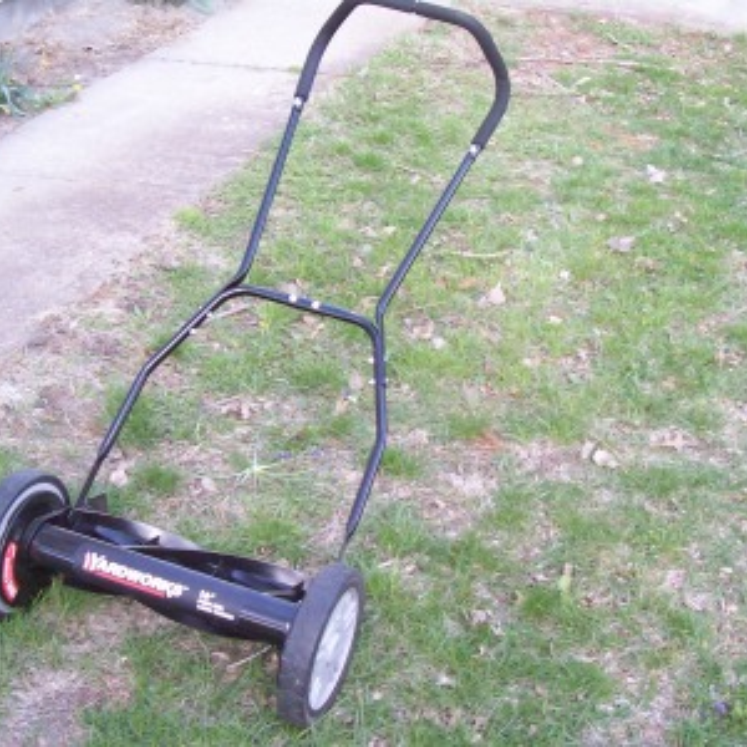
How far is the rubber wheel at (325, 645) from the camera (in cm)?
162.7
